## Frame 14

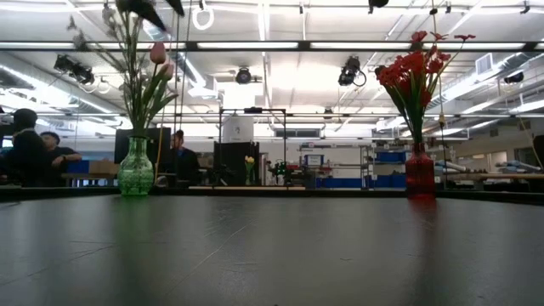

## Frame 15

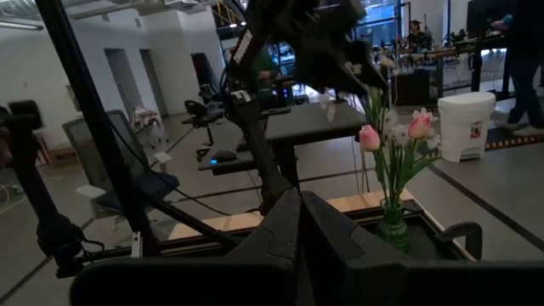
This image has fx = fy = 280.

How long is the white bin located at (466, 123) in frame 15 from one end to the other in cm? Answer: 65
